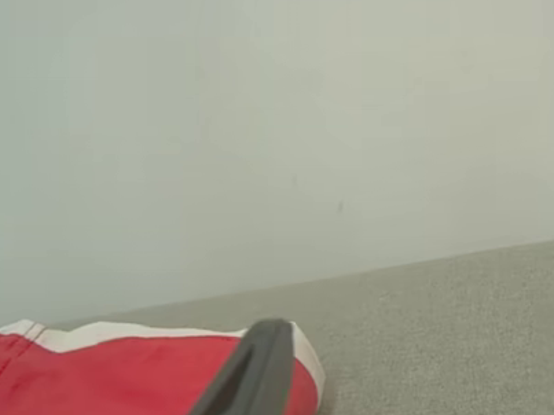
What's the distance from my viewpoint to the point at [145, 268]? Along the camera's viewing axis, the point at [145, 268] is 28.4 in out.
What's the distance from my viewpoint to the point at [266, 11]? Along the camera's viewing axis, the point at [266, 11] is 24.1 in out.
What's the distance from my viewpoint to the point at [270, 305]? Along the camera's viewing axis, the point at [270, 305] is 18.1 in out.
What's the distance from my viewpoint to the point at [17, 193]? Along the camera's viewing axis, the point at [17, 193] is 28.7 in out.
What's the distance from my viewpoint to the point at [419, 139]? Along the camera's viewing axis, the point at [419, 139] is 23.9 in out.
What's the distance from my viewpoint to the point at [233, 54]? Along the camera's viewing axis, the point at [233, 54] is 24.8 in out.
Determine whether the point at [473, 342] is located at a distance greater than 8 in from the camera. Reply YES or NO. YES
